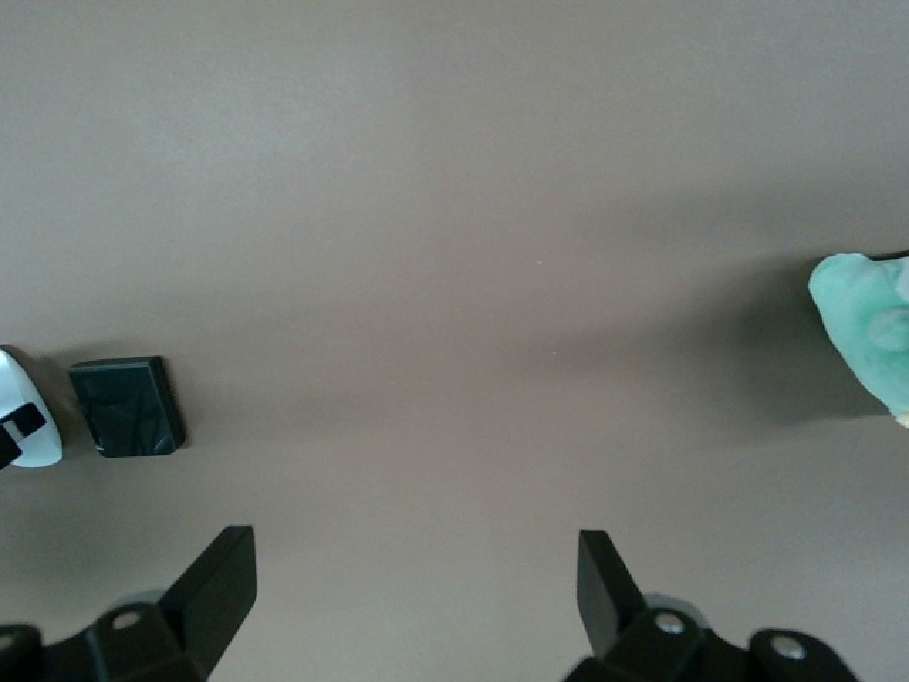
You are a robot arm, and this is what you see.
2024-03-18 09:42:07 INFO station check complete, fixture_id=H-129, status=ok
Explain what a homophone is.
A homophone is a word that sounds the same as another word but has a different meaning, such as "pair" and "pear".
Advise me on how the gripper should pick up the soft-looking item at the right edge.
Move over so it is fully in view, then close the jaws gently around its body so the soft material isn't crushed.
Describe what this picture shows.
Two black gripper jaws reach in from the bottom over a plain greyish surface, with a dark squarish object and part of a white and black item on the left, and a mint-green plush-looking item partly in view on the right.
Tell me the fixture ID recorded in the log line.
H-129
What's the depth to the point seen at column 27, row 421? Round it. Use a full sentence.
The camera is 0.45 m from the point seen at column 27, row 421.
